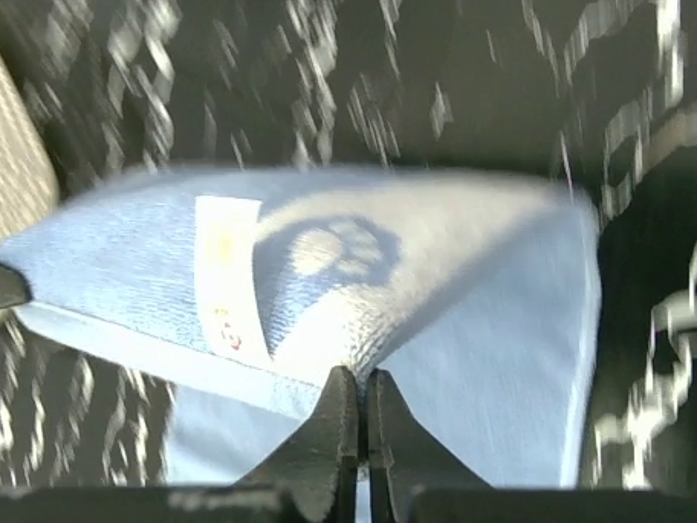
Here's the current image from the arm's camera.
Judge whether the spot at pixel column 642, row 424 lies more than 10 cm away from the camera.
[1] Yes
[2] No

1

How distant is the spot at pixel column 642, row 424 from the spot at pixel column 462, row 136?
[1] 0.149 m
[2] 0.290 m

1

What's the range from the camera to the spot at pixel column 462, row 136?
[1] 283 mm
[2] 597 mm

1

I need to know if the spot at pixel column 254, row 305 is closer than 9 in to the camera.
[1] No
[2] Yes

2

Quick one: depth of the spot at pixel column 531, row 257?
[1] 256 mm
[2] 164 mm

1

